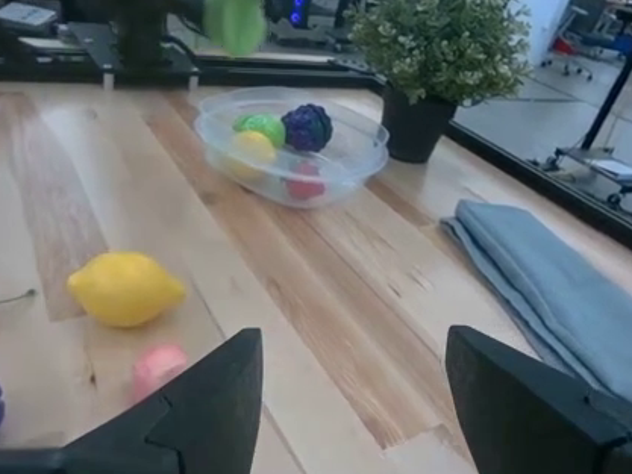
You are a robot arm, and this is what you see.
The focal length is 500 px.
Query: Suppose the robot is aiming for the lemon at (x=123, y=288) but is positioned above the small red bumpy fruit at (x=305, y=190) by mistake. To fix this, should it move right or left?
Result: left
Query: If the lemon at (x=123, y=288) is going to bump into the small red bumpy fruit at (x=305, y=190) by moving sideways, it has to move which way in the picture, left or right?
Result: right
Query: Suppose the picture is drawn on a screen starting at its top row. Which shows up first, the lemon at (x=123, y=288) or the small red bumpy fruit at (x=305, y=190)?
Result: the small red bumpy fruit
